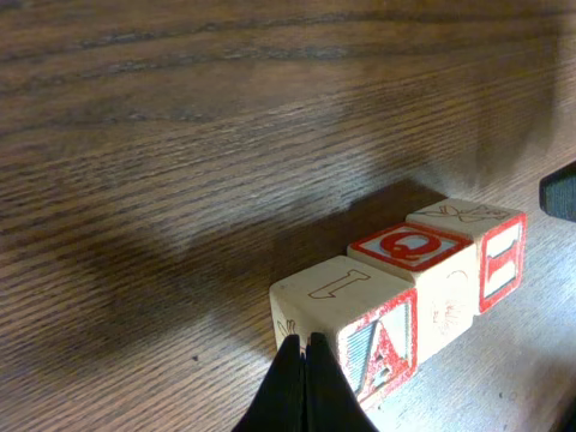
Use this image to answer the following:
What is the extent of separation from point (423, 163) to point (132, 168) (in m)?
0.103

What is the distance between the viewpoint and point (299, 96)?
0.109m

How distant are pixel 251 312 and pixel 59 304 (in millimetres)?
49

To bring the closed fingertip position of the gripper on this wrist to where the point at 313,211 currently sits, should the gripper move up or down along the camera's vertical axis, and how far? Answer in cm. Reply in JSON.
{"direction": "up", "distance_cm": 3.5}

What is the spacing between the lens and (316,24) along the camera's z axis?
107mm

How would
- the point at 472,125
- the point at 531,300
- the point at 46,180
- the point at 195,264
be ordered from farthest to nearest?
the point at 531,300 > the point at 472,125 > the point at 195,264 > the point at 46,180

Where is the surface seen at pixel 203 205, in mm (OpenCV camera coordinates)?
(-21, -3, 99)

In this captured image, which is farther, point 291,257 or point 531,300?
point 531,300

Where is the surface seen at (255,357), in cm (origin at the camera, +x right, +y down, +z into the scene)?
(-1.0, 4.3, 11.8)

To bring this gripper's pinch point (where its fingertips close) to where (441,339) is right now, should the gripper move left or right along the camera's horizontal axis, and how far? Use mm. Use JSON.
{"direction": "right", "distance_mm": 44}

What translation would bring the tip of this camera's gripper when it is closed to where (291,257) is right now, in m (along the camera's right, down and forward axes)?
(-0.003, -0.021, 0.023)

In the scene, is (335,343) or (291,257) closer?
(335,343)

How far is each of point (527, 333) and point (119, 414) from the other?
0.235 meters

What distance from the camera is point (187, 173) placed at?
9.6cm

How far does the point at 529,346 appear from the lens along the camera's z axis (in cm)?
24.0

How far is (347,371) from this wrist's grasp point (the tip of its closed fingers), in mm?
12

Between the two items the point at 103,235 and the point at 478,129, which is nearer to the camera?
the point at 103,235

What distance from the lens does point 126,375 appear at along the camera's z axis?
97mm

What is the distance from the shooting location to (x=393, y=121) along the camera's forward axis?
0.132m

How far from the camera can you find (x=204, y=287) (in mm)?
104

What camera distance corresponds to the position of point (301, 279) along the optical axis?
0.117 m

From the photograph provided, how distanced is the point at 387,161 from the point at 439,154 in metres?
0.030

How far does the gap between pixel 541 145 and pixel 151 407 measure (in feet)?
0.694

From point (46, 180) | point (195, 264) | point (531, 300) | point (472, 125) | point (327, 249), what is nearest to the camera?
point (46, 180)

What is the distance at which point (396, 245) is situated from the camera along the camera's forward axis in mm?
126

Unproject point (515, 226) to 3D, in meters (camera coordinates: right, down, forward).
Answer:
(0.081, 0.004, 0.133)
